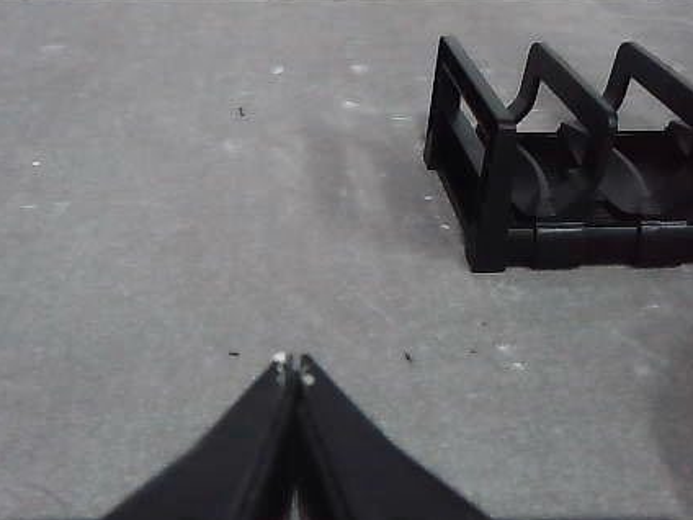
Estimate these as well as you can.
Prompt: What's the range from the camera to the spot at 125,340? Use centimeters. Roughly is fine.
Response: Approximately 31 centimeters.

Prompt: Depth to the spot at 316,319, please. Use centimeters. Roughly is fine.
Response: 33 centimeters or so.

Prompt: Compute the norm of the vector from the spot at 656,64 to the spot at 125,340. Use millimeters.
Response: ~303 millimeters

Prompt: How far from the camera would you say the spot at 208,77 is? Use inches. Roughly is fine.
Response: The camera is 22 inches from the spot at 208,77.

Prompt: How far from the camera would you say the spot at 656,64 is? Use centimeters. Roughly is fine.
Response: About 40 centimeters from the camera.

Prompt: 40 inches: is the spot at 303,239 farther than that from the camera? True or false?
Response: False

